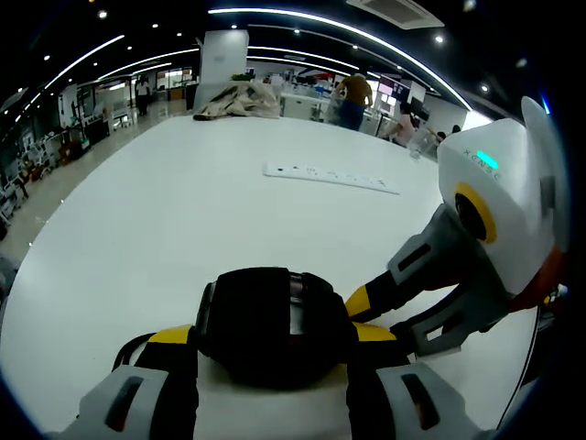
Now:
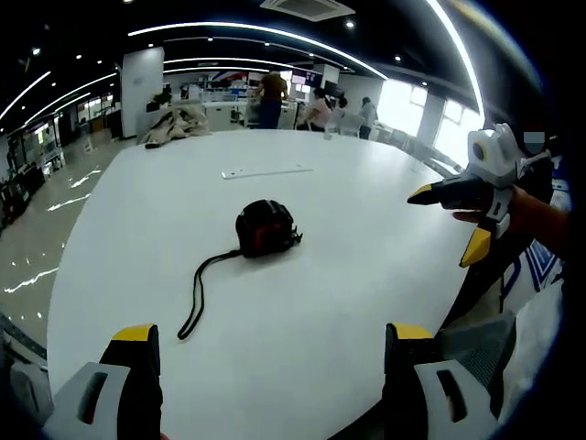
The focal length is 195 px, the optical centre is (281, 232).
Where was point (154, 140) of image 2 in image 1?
[206, 112]
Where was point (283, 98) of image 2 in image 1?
[367, 105]
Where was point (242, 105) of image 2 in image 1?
[324, 103]
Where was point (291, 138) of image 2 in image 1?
[371, 146]
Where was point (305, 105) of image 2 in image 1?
[389, 119]
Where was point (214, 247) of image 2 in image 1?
[177, 307]
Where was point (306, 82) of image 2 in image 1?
[392, 94]
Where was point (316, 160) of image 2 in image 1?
[401, 181]
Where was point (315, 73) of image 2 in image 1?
[402, 86]
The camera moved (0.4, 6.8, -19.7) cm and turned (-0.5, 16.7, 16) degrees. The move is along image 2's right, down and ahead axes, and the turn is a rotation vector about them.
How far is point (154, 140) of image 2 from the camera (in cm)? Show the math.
Match in image 1: (206, 112)
Lens distortion: too large to triangulate
Depth by eye ≈ 72.6 cm
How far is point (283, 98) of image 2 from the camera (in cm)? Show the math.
Match in image 1: (367, 105)
Lens distortion: too large to triangulate
Depth by eye ≈ 266.7 cm
